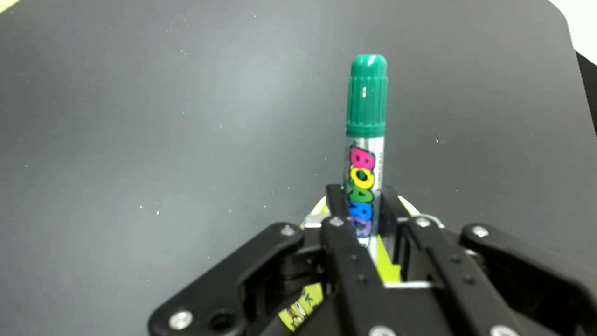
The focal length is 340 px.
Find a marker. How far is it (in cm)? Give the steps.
Location: (367, 84)
Edges: (345, 156), (383, 158)
Size in pixels = √((383 - 345)² + (158 - 156)²) = 38 px
Actual size ≈ 1.7 cm
Depth = focal length · actual size / size in pixels = 340 · 1.7 / 38 = 15.2 cm
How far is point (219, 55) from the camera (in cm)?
36.2
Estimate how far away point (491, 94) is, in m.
0.479
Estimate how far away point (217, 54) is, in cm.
36.1
